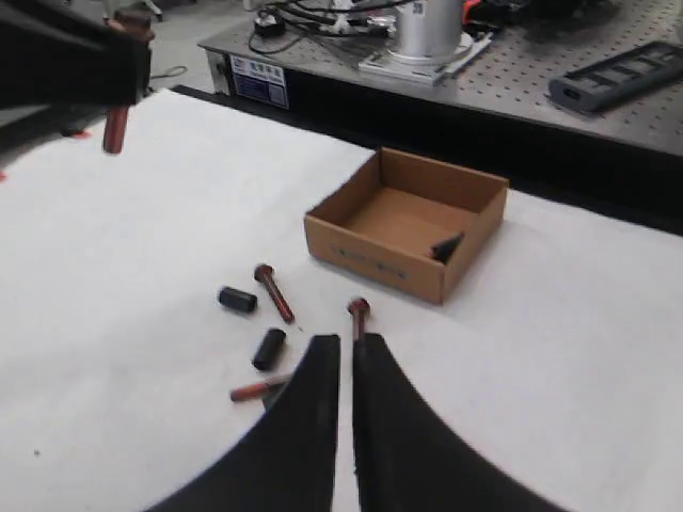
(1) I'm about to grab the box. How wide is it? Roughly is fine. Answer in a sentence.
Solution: The width across the box works out to 16 centimetres.
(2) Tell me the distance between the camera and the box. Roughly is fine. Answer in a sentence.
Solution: The distance between the lens and the box is 47 centimetres.
